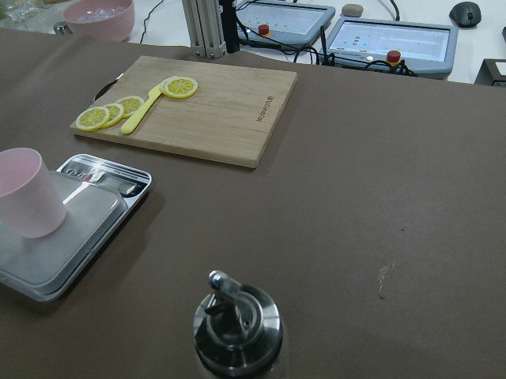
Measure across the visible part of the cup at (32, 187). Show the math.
Actual size ~ 10.0 cm
Endpoints: (32, 149), (32, 238)
Apparent size = 238 - 149 = 89 px
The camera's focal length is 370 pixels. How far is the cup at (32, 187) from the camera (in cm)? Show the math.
Distance from the camera = focal length * actual size / apparent size = 370 * 10.0 / 89 = 41.6 cm
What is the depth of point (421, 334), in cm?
35.5
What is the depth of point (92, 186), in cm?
47.4
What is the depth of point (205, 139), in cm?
55.5
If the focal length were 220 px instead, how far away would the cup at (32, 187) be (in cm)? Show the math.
Distance from the camera = focal length * actual size / apparent size = 220 * 10.0 / 89 = 24.7 cm
